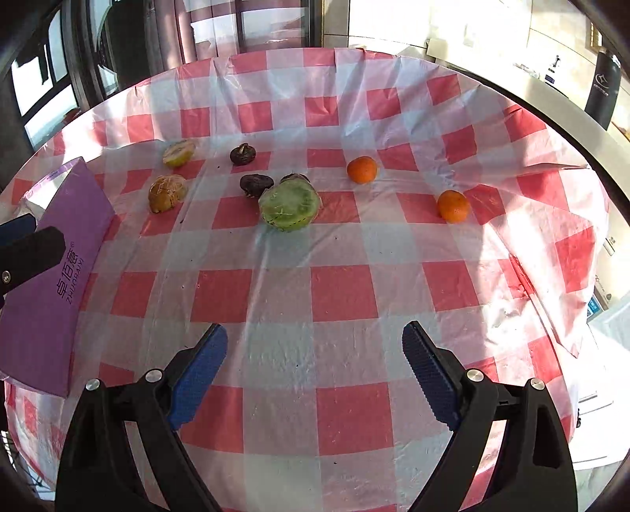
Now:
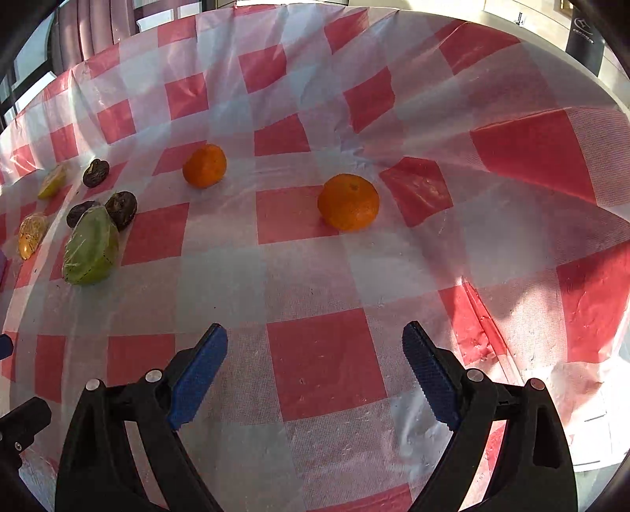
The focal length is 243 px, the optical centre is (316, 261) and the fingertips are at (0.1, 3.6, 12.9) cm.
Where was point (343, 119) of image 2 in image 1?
[441, 153]
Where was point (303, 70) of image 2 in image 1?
[413, 113]
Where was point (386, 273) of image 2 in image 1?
[472, 246]
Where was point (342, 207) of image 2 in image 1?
[451, 209]
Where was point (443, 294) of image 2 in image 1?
[500, 261]
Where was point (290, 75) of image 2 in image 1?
[403, 114]
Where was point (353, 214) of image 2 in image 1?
[456, 214]
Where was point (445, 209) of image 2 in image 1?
[501, 214]
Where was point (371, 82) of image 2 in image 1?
[460, 132]
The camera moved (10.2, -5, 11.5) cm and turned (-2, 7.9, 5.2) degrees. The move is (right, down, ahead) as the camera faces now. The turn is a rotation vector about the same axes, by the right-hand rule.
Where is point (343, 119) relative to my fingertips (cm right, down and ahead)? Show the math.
Same point in image 1: (441, 153)
Lens distortion: too large to triangulate
Depth by eye ≈ 20.8 cm
Right of the camera ≈ 2.7 cm
Down from the camera ≈ -13.9 cm
From the fingertips = (right, down, depth) - fingertips = (2.7, -13.9, 20.8) - (0.1, 3.6, 12.9) = (2.6, -17.5, 7.9) cm
Between the fingers? no
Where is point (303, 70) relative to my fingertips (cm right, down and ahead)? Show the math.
Same point in image 1: (413, 113)
Lens distortion: too large to triangulate
Depth by eye ≈ 20.7 cm
Right of the camera ≈ -1.4 cm
Down from the camera ≈ -21.1 cm
From the fingertips = (right, down, depth) - fingertips = (-1.4, -21.1, 20.7) - (0.1, 3.6, 12.9) = (-1.5, -24.7, 7.8) cm
Between the fingers? no
